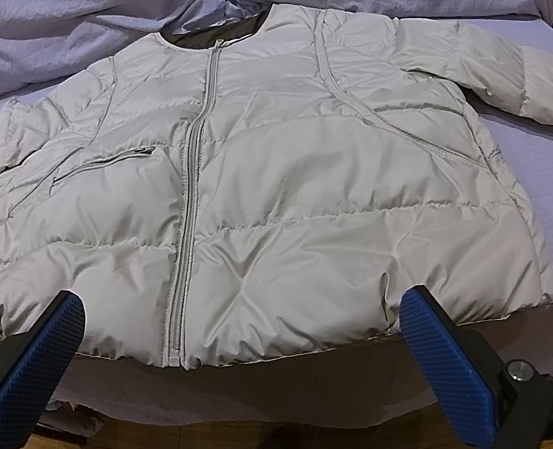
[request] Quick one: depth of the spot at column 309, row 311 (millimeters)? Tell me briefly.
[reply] Depth: 221 mm.
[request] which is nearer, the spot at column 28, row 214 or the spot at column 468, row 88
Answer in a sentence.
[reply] It's the spot at column 28, row 214.
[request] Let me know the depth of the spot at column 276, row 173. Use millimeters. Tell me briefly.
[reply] About 286 mm from the camera.
